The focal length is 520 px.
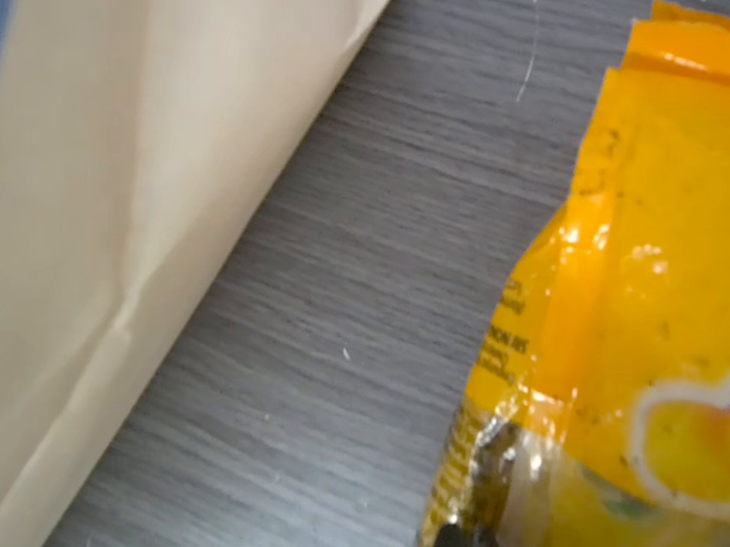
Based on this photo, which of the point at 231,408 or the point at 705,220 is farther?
the point at 231,408

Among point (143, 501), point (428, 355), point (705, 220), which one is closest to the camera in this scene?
point (705, 220)

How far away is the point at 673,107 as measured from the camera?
0.077 metres

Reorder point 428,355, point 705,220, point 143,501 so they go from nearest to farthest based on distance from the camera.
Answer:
point 705,220 → point 428,355 → point 143,501

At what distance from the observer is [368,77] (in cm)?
14.9

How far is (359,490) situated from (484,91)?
104mm

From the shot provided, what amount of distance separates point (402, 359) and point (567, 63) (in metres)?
0.086

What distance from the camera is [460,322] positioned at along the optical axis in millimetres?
134

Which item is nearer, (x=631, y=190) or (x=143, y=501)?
(x=631, y=190)

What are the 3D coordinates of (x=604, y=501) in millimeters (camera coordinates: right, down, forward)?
(34, 31, 70)

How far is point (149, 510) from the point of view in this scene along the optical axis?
159 mm

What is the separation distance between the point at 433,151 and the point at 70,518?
13.8 cm

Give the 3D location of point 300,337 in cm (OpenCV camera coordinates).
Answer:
(-1.5, 1.6, 14.8)

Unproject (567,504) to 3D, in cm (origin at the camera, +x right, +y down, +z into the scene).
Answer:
(3.0, 3.2, 7.2)

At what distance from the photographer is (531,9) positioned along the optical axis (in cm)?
13.4

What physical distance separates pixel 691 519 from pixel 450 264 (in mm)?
82

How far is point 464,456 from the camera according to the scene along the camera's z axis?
87mm

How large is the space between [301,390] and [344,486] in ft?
0.085

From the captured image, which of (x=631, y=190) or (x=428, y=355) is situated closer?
(x=631, y=190)

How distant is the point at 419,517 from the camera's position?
5.22 inches

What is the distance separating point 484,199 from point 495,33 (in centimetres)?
4.4

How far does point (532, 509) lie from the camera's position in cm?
7.6

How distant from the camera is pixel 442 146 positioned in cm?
14.0
